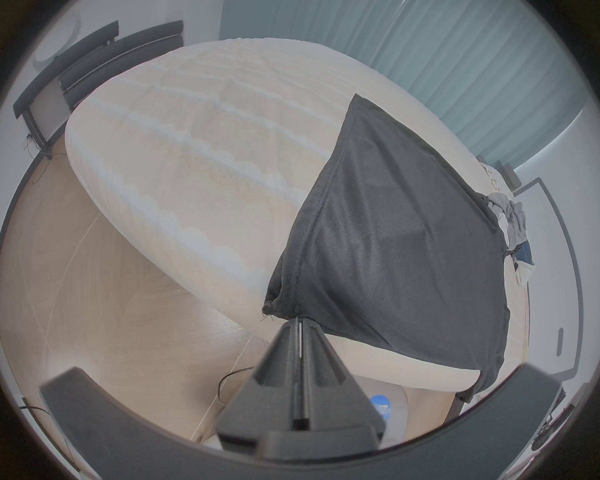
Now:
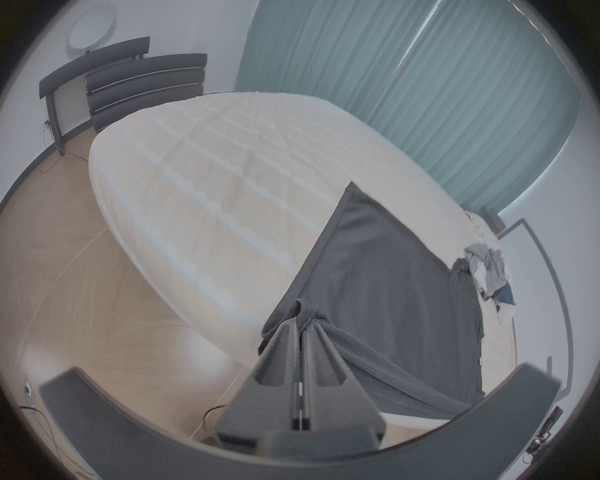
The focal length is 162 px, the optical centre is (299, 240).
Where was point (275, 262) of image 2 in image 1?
[261, 185]
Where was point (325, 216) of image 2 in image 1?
[327, 135]
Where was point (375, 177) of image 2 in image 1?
[384, 108]
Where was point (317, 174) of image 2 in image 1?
[313, 97]
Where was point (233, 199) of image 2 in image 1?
[207, 123]
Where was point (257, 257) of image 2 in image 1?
[235, 180]
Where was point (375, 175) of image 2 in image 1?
[383, 106]
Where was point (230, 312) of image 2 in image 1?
[201, 255]
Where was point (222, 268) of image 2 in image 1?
[189, 199]
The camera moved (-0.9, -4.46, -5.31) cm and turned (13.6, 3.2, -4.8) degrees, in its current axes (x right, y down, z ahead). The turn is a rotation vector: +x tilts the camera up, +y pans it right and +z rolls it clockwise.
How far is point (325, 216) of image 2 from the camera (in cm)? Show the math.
In image 1: (327, 135)
Lens distortion: too large to triangulate
Depth ≈ 27.0 cm
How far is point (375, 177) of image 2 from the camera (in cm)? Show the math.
In image 1: (384, 108)
Lens distortion: too large to triangulate
Depth ≈ 45.2 cm
